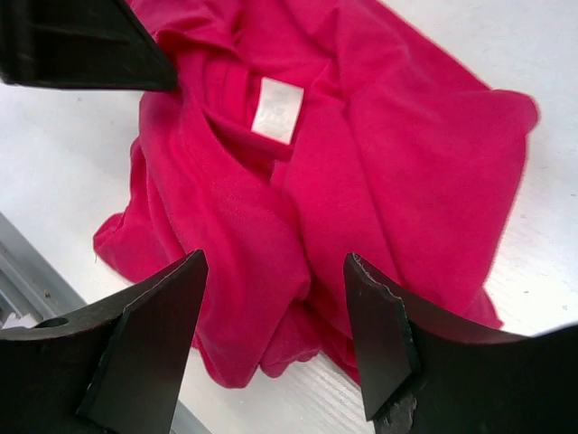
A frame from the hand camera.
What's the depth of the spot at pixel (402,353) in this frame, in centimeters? 7.6 cm.
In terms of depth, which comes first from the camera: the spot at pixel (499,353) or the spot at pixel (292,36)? The spot at pixel (499,353).
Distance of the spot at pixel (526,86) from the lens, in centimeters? 22.0 cm.
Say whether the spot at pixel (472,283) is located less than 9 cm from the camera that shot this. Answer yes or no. No.
